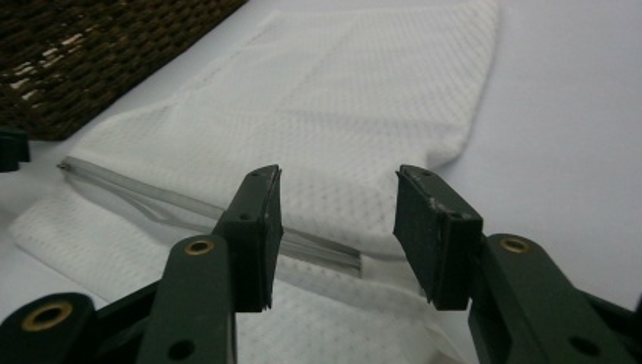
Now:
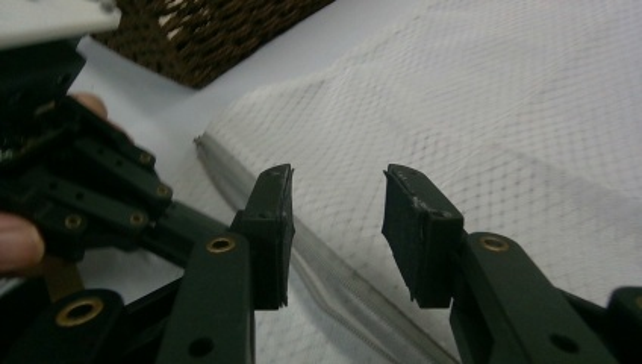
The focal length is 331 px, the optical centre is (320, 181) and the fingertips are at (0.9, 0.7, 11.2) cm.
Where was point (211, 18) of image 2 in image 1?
[63, 80]
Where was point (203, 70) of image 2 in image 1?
[65, 122]
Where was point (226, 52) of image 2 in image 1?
[84, 105]
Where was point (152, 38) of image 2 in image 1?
[8, 105]
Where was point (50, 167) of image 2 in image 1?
out of view
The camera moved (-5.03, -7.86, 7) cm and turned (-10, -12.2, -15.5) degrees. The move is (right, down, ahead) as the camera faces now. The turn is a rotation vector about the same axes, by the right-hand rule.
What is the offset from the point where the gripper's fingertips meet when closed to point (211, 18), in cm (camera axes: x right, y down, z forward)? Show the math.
In image 1: (63, 80)
Lens distortion: small
Corrected for the turn = (63, 80) rotated by (10, 12.2, 15.5) degrees = (185, -25)
Disparity in y = -25 - 18 = -43 px
Pixels from centre = -25 - 181 = -206 px
Depth = (focal length * move down - pixels from centre * move ahead) / disparity = (331 * (-7.86) - (-206) * 7) / (-43) = (-2601.66 - (-1442)) / (-43) = -1159.66 / (-43) = 27.0 cm
Right of the camera: about -9.0 cm
Down from the camera: about -13.4 cm
Offset = (right, down, depth) - fingertips = (-9.0, -13.4, 27.0) - (0.9, 0.7, 11.2) = (-9.9, -14.1, 15.8) cm
Between the fingers? no
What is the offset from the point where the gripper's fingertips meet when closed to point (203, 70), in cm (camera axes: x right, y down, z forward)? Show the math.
In image 1: (65, 122)
Lens distortion: small
Corrected for the turn = (65, 122) rotated by (10, 12.2, 15.5) degrees = (181, 17)
Disparity in y = 17 - 70 = -53 px
Pixels from centre = 17 - 181 = -164 px
Depth = (focal length * move down - pixels from centre * move ahead) / disparity = (331 * (-7.86) - (-164) * 7) / (-53) = (-2601.66 - (-1148)) / (-53) = -1453.66 / (-53) = 27.4 cm
Right of the camera = (x - centre x) * depth / focal length = (203 - 320) * 27.4 / 331 = -9.7 cm
Down from the camera = (y - centre y) * depth / focal length = (70 - 181) * 27.4 / 331 = -9.2 cm
Offset = (right, down, depth) - fingertips = (-9.7, -9.2, 27.4) - (0.9, 0.7, 11.2) = (-10.6, -9.9, 16.2) cm
Between the fingers? no
